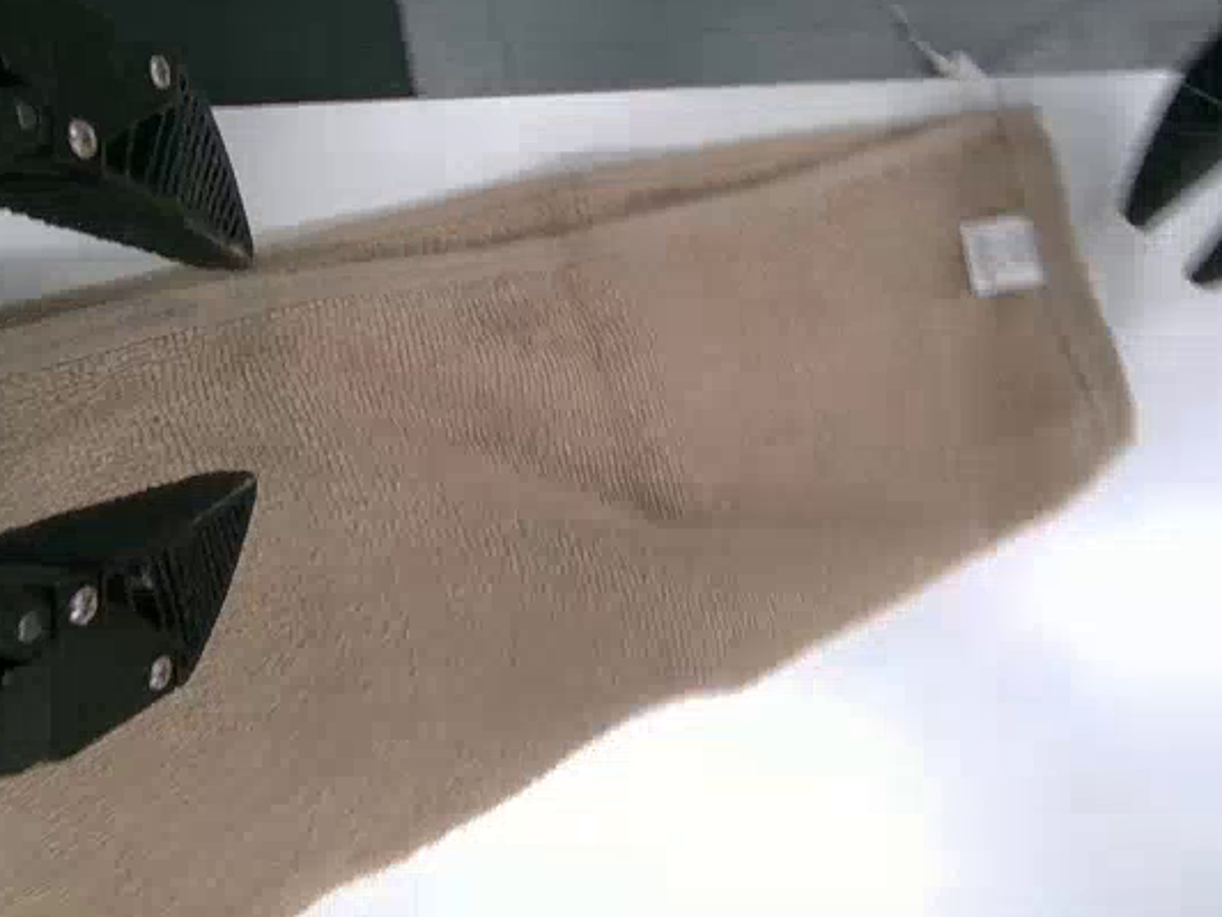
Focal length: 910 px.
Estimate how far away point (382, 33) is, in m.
0.723
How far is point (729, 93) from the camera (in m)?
0.301
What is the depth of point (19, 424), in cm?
20.3
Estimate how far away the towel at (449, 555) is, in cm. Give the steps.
Real size ≈ 17.1 cm
Edges: (368, 217), (508, 796)
Size in the image = √((508 - 368)² + (796 - 217)²) = 596 px
Depth = focal length × real size / size in the image = 910 × 17.1 / 596 = 26.1 cm
